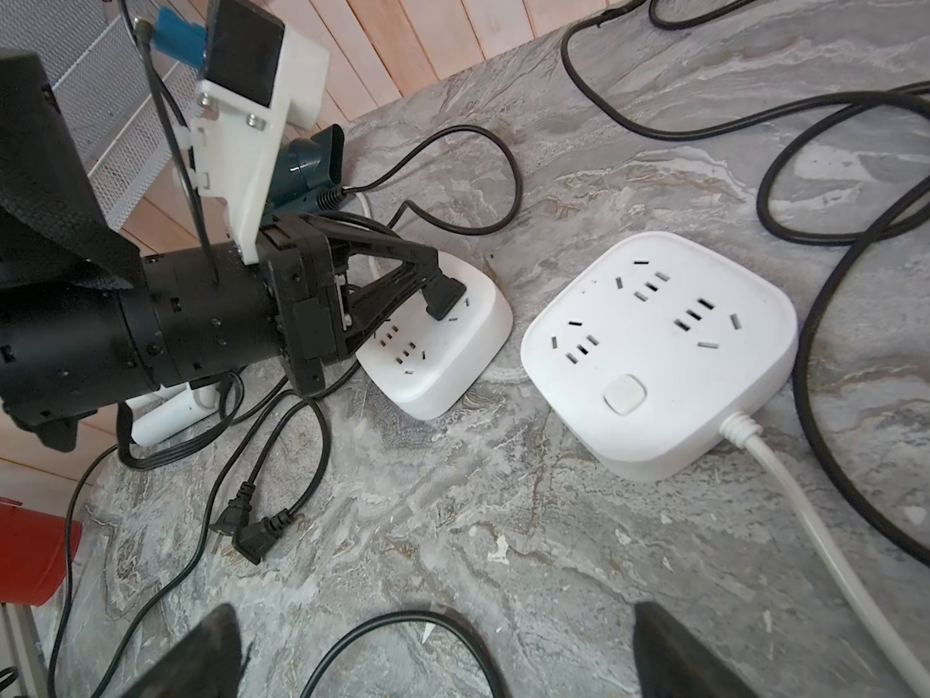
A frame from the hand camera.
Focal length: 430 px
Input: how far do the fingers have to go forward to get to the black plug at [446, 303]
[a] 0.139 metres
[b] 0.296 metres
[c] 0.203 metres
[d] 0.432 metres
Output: [c]
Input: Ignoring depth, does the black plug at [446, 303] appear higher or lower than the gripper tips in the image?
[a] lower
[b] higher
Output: [b]
